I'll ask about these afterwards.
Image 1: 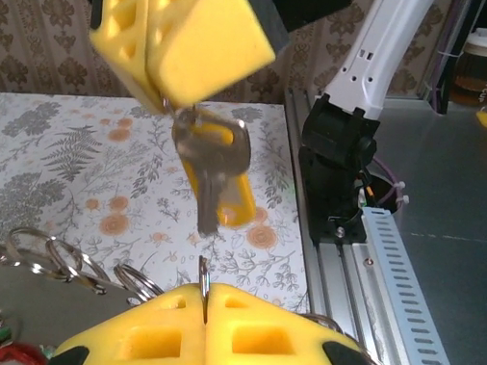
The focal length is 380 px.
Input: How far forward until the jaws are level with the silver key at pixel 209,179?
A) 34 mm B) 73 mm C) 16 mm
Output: A)
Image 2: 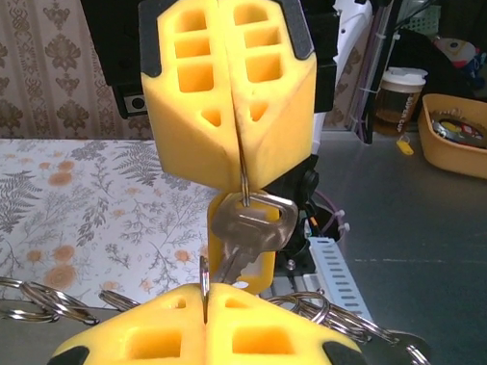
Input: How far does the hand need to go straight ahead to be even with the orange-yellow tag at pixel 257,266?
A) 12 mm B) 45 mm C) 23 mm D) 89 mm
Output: C)
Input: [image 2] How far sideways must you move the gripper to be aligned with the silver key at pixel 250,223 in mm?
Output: Right: 13 mm.
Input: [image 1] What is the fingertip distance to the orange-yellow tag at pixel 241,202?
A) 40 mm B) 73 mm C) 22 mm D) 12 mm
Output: A)
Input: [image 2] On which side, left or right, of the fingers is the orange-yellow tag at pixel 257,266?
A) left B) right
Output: B)
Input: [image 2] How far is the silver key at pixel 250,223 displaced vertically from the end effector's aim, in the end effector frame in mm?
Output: Up: 11 mm.
